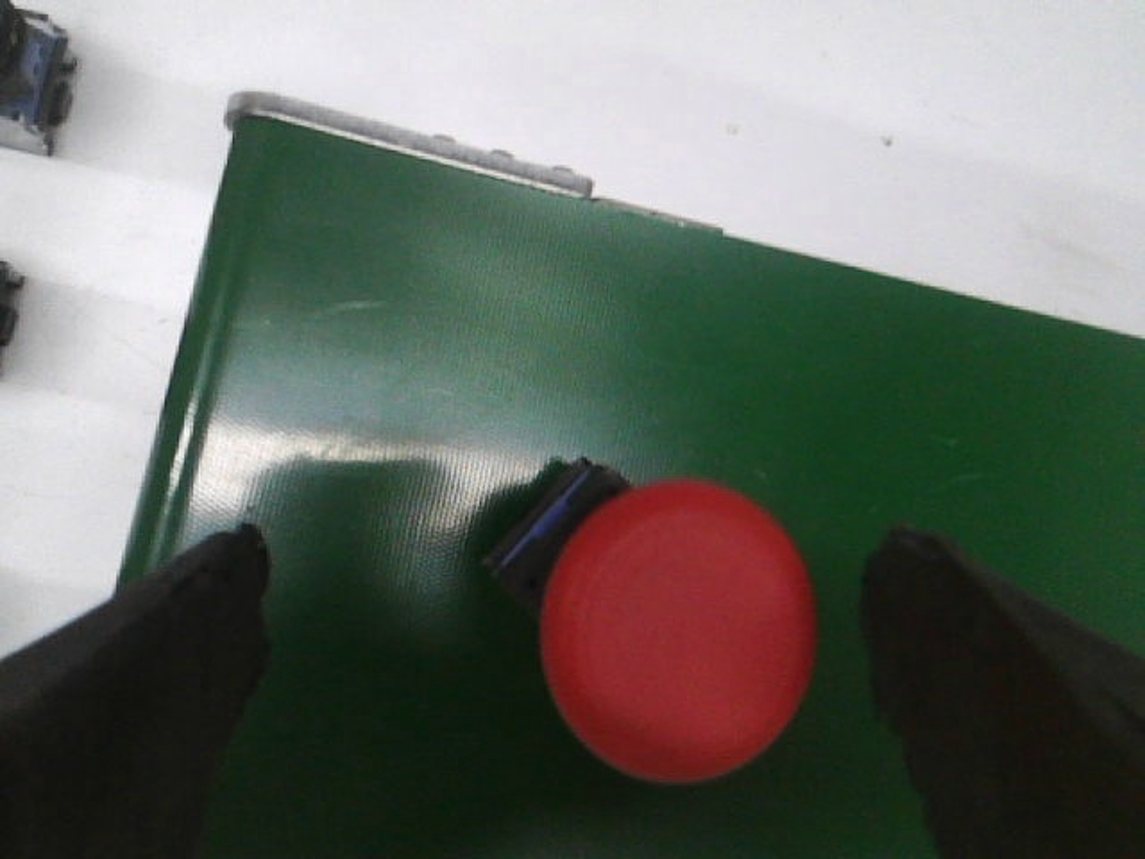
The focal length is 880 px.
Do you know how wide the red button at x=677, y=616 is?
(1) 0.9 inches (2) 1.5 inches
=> 2
